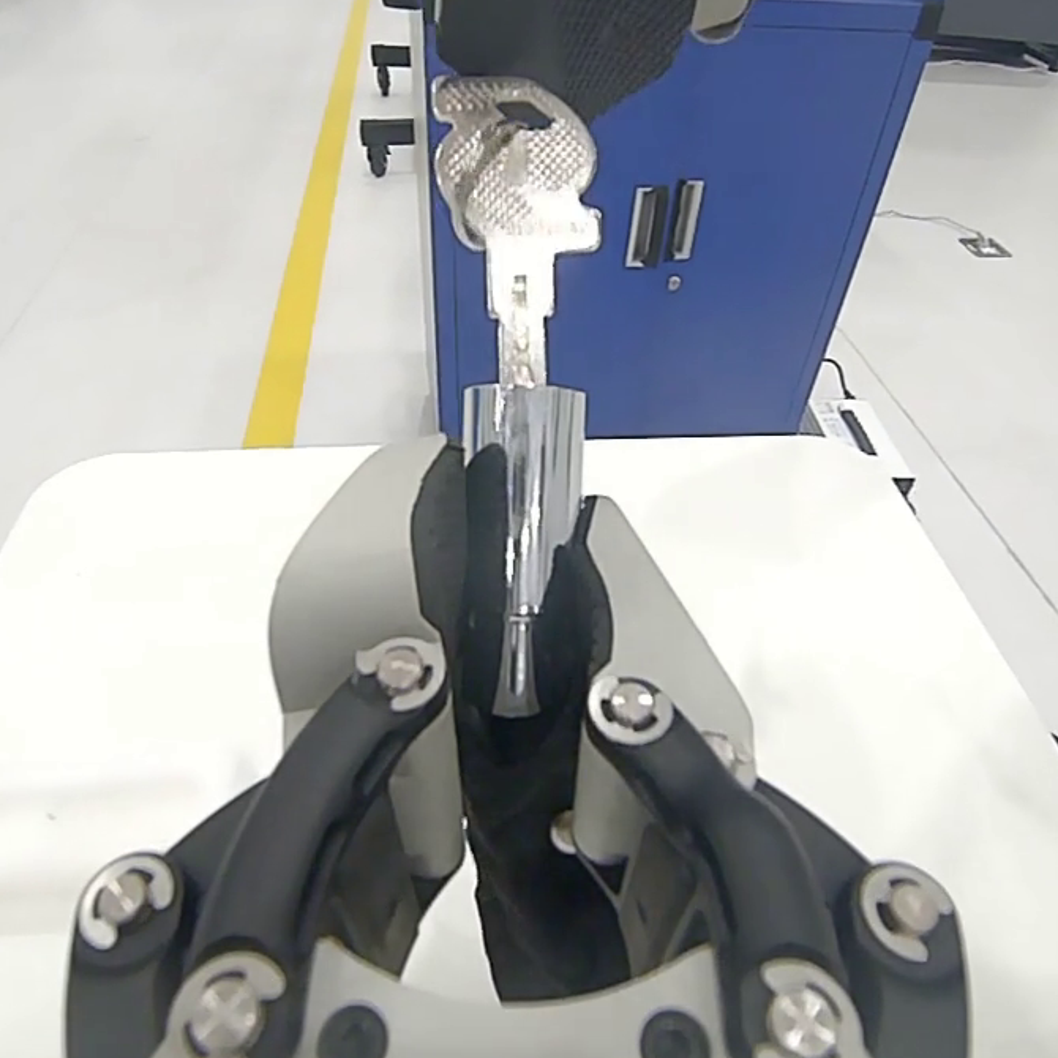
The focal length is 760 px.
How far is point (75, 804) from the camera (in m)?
0.32
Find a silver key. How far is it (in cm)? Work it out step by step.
Location: (517, 161)
Opposite edges: (509, 79), (532, 384)
Size in the image = sqrt((532 - 509)^2 + (384 - 79)^2) = 306 px
Actual size: about 5.1 cm
Distance from the camera = focal length * actual size / size in the image = 760 * 5.1 / 306 = 12.7 cm
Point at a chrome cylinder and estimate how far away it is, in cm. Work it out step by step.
Location: (537, 422)
Opposite edges: (524, 387), (524, 716)
Size in the image = 716 - 387 = 329 px
Actual size: about 5.0 cm
Distance from the camera = focal length * actual size / size in the image = 760 * 5.0 / 329 = 11.6 cm
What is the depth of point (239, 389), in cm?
159.9
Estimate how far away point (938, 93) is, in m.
3.43
